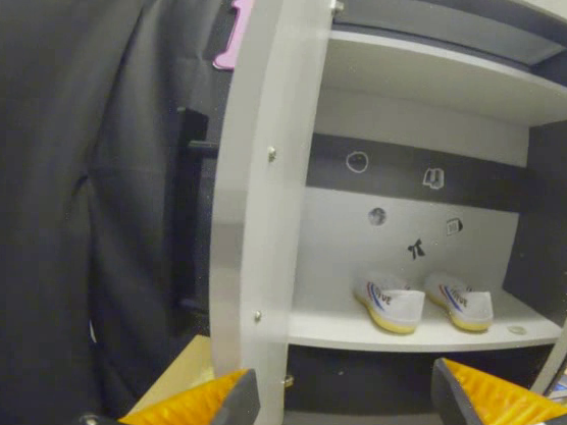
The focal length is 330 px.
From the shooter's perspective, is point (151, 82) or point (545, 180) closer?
point (545, 180)

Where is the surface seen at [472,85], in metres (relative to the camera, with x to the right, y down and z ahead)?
(0.281, -0.224, 0.399)

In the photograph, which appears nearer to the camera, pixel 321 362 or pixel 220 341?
pixel 220 341

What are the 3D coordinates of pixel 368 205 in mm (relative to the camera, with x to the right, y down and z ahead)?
(167, -16, 624)

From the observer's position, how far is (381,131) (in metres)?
0.594

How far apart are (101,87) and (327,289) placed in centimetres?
99.4

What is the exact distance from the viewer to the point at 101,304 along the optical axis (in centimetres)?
103.0

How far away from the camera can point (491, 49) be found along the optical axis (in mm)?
492

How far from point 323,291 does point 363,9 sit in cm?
58.6

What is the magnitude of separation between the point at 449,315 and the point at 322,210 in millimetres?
330

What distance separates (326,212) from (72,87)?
882mm

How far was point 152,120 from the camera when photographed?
94.7 centimetres

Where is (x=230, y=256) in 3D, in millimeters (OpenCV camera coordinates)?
(-23, 22, 140)

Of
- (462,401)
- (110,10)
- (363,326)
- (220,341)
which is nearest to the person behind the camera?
(462,401)

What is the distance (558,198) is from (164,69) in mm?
1171

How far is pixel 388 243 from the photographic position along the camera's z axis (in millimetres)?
631

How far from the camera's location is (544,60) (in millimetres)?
440

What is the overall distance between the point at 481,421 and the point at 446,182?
1.945 ft

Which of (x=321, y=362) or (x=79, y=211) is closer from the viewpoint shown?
(x=321, y=362)

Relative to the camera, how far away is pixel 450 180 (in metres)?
0.585

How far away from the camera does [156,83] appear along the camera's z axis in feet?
3.106

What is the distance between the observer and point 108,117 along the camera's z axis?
971 mm

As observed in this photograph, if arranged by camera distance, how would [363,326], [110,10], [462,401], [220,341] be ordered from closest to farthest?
[462,401] → [220,341] → [363,326] → [110,10]
